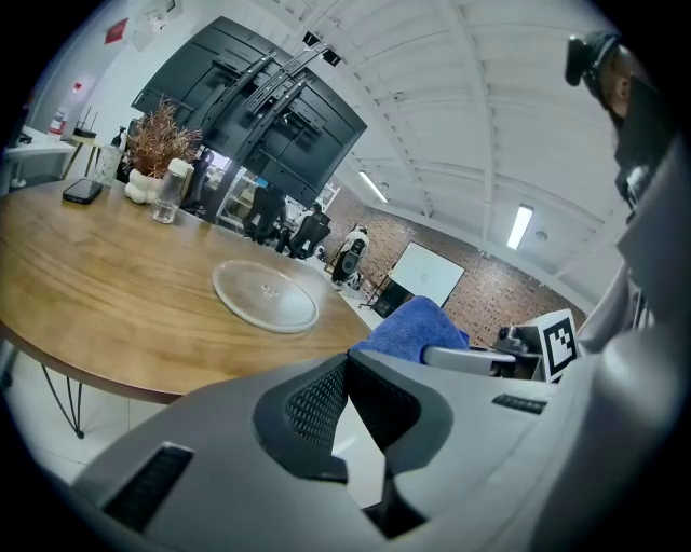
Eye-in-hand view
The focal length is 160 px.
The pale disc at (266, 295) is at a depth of 33.2 cm.
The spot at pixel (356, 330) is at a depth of 45.2 cm.
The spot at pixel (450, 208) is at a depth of 316.7 cm.
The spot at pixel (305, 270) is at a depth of 68.9 cm.
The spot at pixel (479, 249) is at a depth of 294.0 cm.
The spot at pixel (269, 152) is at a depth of 65.9 cm.
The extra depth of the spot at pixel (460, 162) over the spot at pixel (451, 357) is 172.9 cm.
